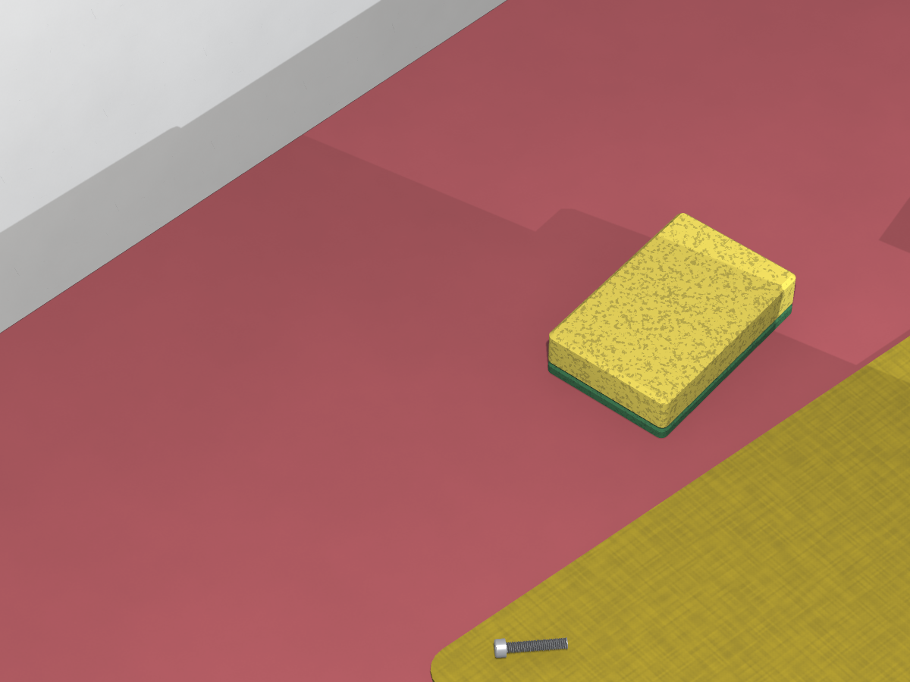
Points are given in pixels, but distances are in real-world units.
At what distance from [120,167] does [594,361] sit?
29.1 centimetres

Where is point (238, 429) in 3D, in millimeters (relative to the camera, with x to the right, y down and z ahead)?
(-96, 39, 1293)

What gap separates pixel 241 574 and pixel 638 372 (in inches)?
7.70

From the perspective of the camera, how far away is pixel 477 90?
4.728ft

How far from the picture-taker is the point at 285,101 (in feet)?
4.968

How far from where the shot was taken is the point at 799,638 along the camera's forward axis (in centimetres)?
121.3

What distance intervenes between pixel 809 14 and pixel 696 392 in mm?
276

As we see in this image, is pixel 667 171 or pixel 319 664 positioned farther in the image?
pixel 667 171

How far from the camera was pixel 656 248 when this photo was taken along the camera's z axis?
1.332 meters

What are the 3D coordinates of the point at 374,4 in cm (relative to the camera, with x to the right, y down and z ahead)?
(-4.2, -17.5, 152.5)

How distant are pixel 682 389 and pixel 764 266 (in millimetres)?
83

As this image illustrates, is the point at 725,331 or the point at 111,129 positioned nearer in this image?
the point at 725,331

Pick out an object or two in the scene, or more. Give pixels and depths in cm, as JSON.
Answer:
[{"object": "bolt", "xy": [527, 646], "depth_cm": 120.4}]

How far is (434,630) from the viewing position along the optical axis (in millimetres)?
1219

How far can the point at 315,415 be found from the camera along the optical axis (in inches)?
51.11

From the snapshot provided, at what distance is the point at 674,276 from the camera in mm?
1321

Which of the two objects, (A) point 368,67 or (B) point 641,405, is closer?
(B) point 641,405

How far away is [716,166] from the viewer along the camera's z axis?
140.5 centimetres
